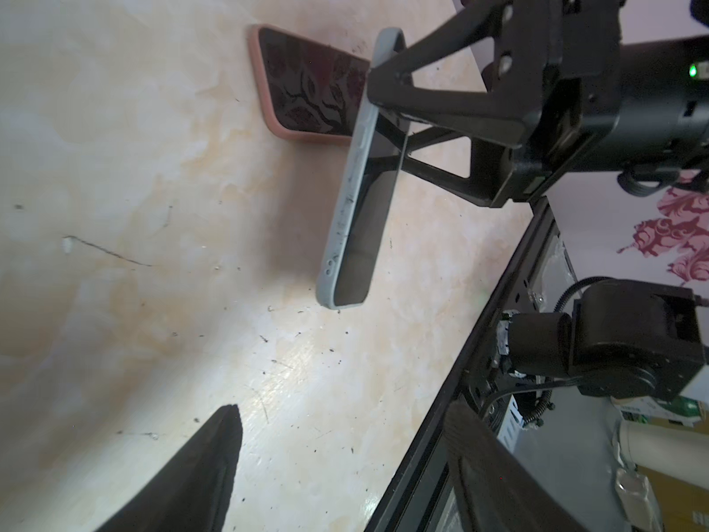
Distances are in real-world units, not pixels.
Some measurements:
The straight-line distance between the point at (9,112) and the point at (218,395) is 153 mm.
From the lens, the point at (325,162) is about 229 mm away.
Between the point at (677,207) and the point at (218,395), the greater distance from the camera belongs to the point at (677,207).
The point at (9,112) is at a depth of 118 mm.
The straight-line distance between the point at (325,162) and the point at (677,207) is 548 mm.
